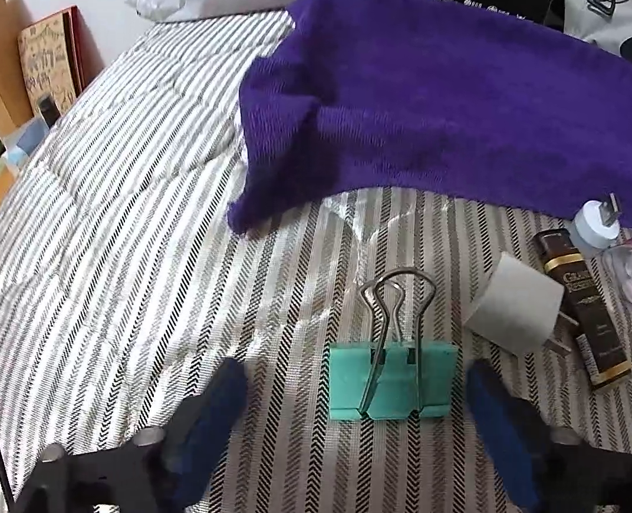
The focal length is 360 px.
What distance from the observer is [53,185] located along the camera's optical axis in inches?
7.32

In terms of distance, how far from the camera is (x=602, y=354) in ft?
0.360

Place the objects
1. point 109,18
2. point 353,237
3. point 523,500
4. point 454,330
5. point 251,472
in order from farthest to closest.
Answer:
1. point 109,18
2. point 353,237
3. point 454,330
4. point 251,472
5. point 523,500

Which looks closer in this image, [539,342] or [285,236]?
[539,342]

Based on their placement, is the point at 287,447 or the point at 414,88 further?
the point at 414,88

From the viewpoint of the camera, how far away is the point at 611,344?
0.111 m

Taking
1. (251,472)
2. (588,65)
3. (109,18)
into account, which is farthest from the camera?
(109,18)

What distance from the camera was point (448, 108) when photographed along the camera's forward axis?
0.653 feet

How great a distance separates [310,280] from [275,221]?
0.111ft

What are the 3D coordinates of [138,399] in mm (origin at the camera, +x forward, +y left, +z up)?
(117, 68, -52)

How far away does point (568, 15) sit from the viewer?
273 millimetres

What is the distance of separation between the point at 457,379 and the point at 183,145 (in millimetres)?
183

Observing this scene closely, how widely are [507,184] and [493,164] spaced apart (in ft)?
0.048

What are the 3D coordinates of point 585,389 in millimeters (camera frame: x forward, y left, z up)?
(111, -109, -55)

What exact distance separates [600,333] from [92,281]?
0.743ft

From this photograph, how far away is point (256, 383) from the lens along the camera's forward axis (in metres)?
0.121

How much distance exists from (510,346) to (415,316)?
0.127ft

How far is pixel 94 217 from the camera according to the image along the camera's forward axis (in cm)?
16.7

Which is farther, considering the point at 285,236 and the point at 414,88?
the point at 414,88

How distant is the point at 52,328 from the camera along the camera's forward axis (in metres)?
0.132

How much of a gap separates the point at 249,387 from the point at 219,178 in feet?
0.344

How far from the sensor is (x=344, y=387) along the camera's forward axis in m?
0.109

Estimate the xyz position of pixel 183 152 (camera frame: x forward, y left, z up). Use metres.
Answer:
(0.189, 0.075, 0.058)
